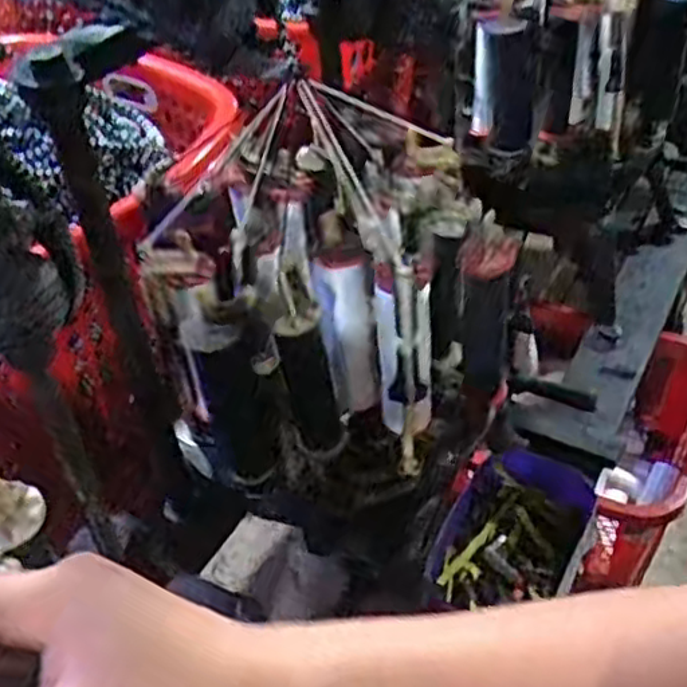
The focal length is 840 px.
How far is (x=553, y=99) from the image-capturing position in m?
0.94

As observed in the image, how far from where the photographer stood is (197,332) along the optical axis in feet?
1.89

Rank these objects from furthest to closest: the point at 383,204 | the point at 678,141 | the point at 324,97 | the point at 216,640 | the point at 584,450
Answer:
1. the point at 678,141
2. the point at 584,450
3. the point at 383,204
4. the point at 324,97
5. the point at 216,640

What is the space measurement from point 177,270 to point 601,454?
0.55m

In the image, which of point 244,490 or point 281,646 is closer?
point 281,646

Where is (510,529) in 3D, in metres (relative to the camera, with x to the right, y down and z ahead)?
(0.167, 0.186, 0.845)

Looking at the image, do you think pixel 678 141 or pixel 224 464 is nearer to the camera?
pixel 224 464

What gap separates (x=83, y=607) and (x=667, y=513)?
944mm

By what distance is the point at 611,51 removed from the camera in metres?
0.90

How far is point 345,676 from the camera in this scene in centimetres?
31.2

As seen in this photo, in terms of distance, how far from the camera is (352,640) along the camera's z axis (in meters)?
0.33

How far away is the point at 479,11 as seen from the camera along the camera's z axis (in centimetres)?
90.4

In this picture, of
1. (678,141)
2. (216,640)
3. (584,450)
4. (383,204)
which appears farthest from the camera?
(678,141)

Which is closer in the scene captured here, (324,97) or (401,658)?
(401,658)

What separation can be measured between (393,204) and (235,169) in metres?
0.14

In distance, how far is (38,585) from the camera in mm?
288

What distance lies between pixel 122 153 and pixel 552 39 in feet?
1.51

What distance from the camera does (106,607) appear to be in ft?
0.96

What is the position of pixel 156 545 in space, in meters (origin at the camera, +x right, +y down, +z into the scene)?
(-0.169, 0.182, 0.766)

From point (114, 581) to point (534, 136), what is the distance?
801 millimetres

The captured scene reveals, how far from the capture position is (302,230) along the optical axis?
727 mm

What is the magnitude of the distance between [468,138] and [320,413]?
1.618ft

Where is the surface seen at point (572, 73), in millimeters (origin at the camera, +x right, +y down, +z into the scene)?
(254, -301, 931)
